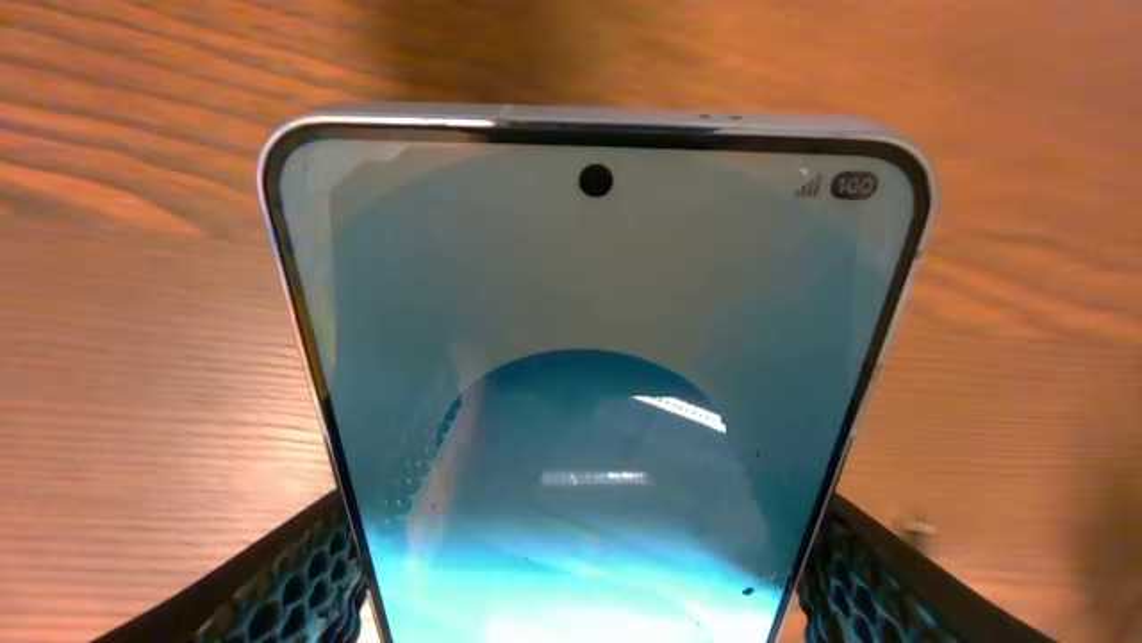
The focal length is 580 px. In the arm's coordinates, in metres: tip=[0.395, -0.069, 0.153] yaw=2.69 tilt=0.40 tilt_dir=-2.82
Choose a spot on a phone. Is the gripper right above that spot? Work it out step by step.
Phone: pixel (596, 284)
Where the gripper would land: (569, 527)
Offset right in the picture ~ -0.003 m
Offset up in the picture ~ 0.043 m
Picture right, in the arm's axes = (cos(yaw), sin(yaw)) = (cos(2.69), sin(2.69)) = (-0.900, 0.436)
Picture up, in the arm's axes = (-sin(yaw), cos(yaw)) = (-0.436, -0.900)
Move = offset right * picture right + offset up * picture up = -0.003 * (-0.900, 0.436) + 0.043 * (-0.436, -0.900) = (-0.016, -0.040) m
New position = tip + move = (0.395, -0.069) + (-0.016, -0.040) = (0.379, -0.109) m
Length of the move = sqrt((-0.016)**2 + (-0.040)**2) = 0.043 m
Lined up (within 0.02 m)? 0.043 >= 0.02, so no
